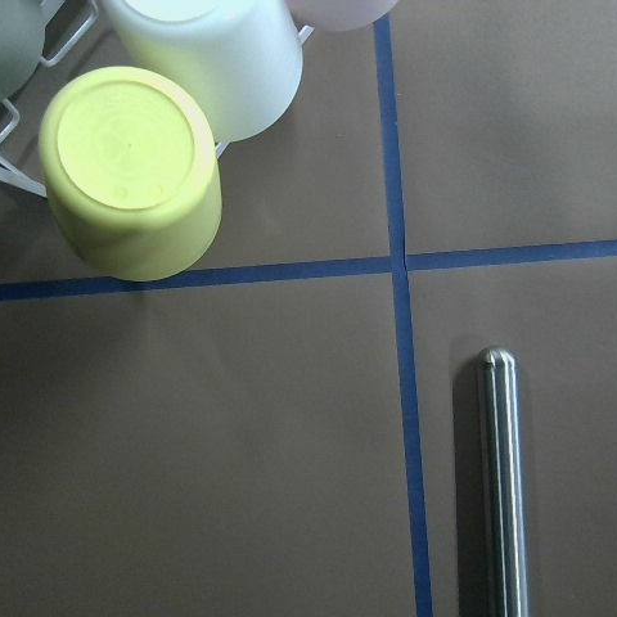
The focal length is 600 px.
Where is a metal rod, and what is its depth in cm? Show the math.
Pixel: (498, 363)
Endpoints: (485, 483), (522, 481)
Size in pixels = sqrt((522 - 485)^2 + (483 - 481)^2) = 37 px
Real size ≈ 2.1 cm
Distance = focal length * real size / size in pixels = 600 * 2.1 / 37 = 34.1 cm
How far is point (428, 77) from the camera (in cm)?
35.9
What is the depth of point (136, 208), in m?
0.200
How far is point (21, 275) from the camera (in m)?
0.353
